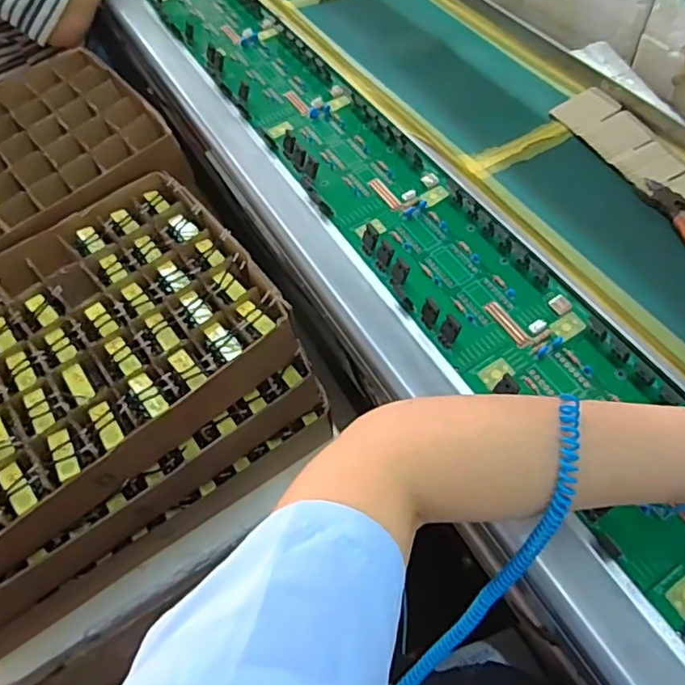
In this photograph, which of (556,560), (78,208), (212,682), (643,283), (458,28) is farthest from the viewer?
(458,28)

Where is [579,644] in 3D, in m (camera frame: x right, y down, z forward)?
(0.143, 0.178, 0.359)

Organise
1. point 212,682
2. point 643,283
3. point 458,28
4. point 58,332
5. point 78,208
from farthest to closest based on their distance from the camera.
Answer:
point 458,28 > point 78,208 > point 58,332 > point 643,283 > point 212,682

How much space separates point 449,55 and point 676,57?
0.838ft

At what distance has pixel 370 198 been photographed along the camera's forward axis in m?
0.546

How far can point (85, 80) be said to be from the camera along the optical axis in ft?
2.316

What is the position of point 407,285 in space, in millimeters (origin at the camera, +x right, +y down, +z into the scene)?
(56, -50, 488)

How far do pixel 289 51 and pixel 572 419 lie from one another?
1.956 feet

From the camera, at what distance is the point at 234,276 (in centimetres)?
55.2

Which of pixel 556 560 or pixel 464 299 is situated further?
pixel 464 299

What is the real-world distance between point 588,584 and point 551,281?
0.765 ft

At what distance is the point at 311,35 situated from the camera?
67.3 cm

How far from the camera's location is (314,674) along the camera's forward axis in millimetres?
206

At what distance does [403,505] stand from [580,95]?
50.2 cm

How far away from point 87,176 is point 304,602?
55.1 cm

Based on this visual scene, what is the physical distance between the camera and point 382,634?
0.237 meters

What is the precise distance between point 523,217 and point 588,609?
0.308m

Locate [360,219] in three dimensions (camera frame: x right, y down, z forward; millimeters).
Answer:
(17, -118, 534)

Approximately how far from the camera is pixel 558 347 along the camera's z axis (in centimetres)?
44.4

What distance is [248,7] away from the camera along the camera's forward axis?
764 millimetres

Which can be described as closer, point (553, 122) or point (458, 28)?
point (553, 122)

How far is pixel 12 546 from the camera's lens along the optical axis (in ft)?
1.581

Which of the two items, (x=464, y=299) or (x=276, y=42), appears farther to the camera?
(x=276, y=42)
